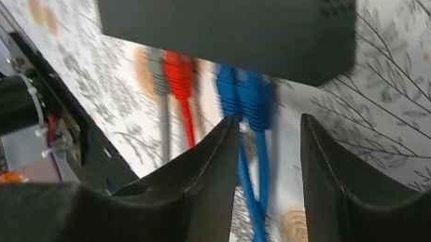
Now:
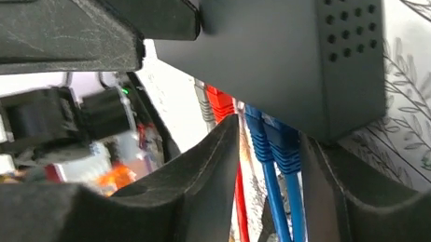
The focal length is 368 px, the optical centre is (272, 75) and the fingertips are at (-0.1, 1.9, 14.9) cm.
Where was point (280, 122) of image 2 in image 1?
[258, 78]
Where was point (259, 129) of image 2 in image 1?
[232, 92]
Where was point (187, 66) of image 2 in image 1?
[145, 32]
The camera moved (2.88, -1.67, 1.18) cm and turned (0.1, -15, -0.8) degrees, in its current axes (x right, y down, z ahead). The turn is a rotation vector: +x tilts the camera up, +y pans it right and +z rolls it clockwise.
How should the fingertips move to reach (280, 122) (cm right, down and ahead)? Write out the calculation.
Same point in image 1: (258, 78)
Lens distortion: small
Without the rotation = (258, 78) rotated by (-0.1, 15, 0.8) degrees = (356, 79)
Parallax in x = 356 - 280 = 76 px
Pixels from centre = 356 - 272 = 84 px
Depth = (focal length * move right - pixels from centre * move ahead) / parallax = (368 * 2.88 - 84 * 1.18) / 76 = (1059.84 - 99.12) / 76 = 960.72 / 76 = 12.6 cm
Right of the camera = (x - centre x) * depth / focal length = (280 - 272) * 12.6 / 368 = 0.3 cm
Down from the camera = (y - centre y) * depth / focal length = (122 - 75) * 12.6 / 368 = 1.6 cm
Offset = (right, down, depth) - fingertips = (0.3, 1.6, 12.6) - (-0.1, 1.9, 14.9) = (0.4, -0.3, -2.3) cm
Would the fingertips close on that exact spot? no
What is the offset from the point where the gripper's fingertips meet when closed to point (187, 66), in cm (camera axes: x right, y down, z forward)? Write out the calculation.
Same point in image 1: (145, 32)
Lens distortion: small
Without the rotation = (145, 32) rotated by (-0.1, 15, 0.8) degrees = (247, 34)
Parallax in x = 247 - 187 = 60 px
Pixels from centre = 247 - 272 = -25 px
Depth = (focal length * move right - pixels from centre * move ahead) / parallax = (368 * 2.88 - (-25) * 1.18) / 60 = (1059.84 - (-29.5)) / 60 = 1089.34 / 60 = 18.2 cm
Right of the camera = (x - centre x) * depth / focal length = (187 - 272) * 18.2 / 368 = -4.2 cm
Down from the camera = (y - centre y) * depth / focal length = (66 - 75) * 18.2 / 368 = -0.4 cm
Offset = (right, down, depth) - fingertips = (-4.2, -0.4, 18.2) - (-0.1, 1.9, 14.9) = (-4.1, -2.3, 3.3) cm
Would the fingertips close on that exact spot? no
